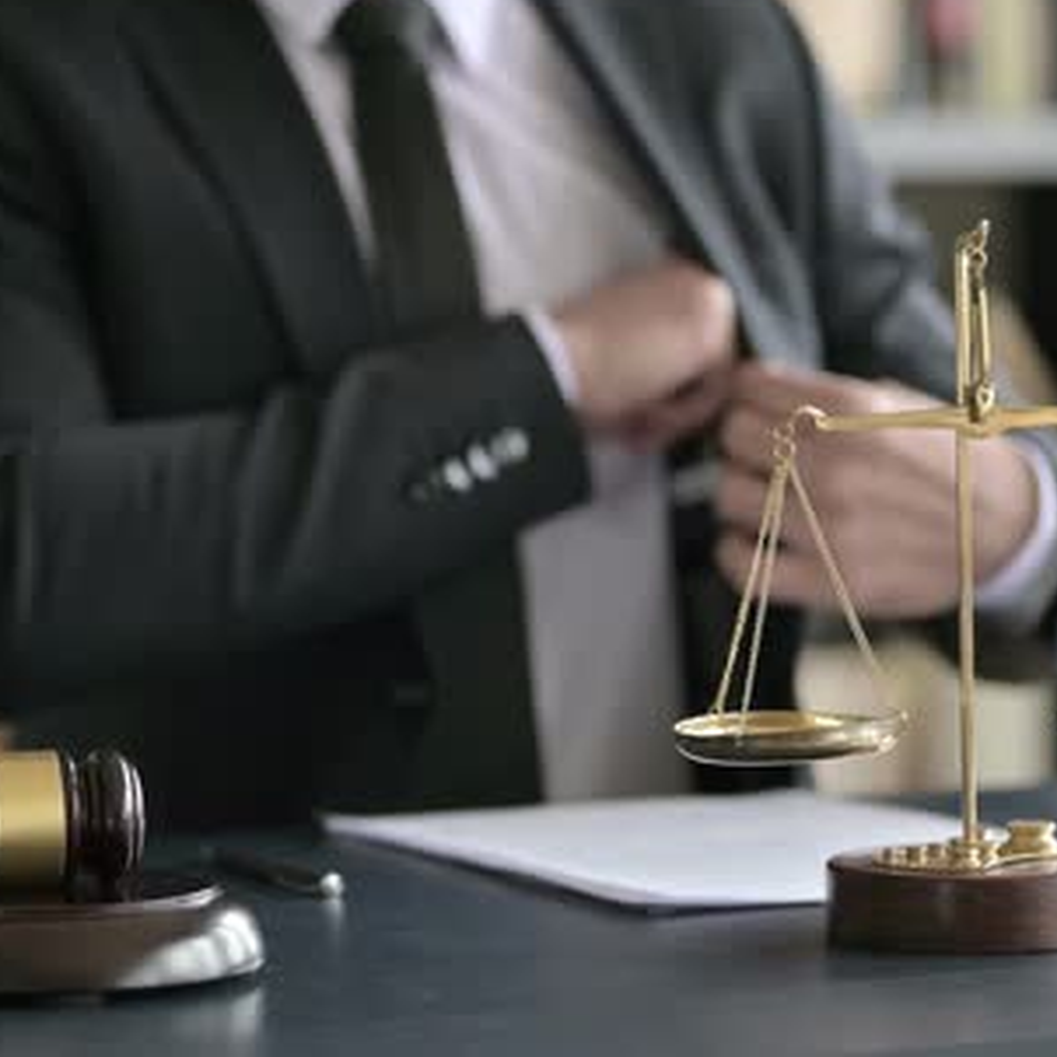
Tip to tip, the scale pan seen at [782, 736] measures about 7 cm.
